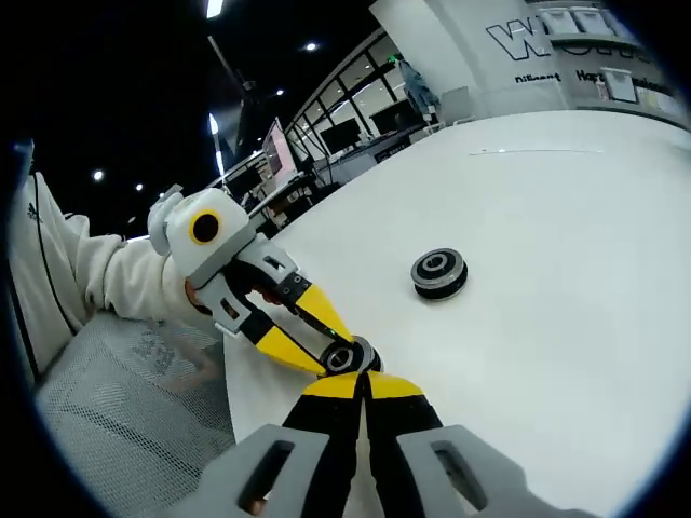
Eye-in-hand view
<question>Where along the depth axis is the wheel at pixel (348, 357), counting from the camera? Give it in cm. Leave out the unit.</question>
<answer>13.5</answer>
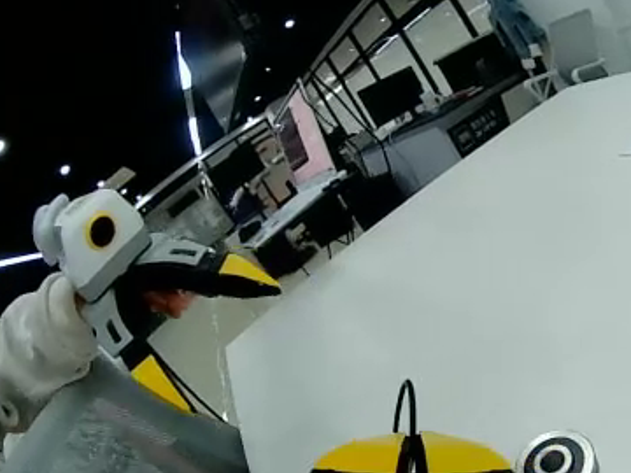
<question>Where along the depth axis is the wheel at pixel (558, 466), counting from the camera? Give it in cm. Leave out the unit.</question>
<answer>12.0</answer>
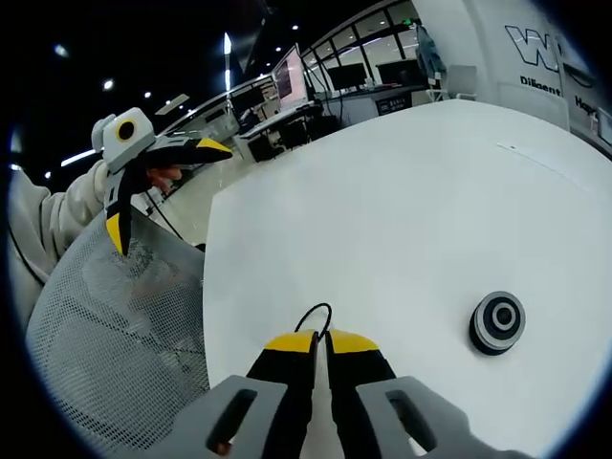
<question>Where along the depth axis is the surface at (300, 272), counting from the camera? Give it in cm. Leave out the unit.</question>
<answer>20.2</answer>
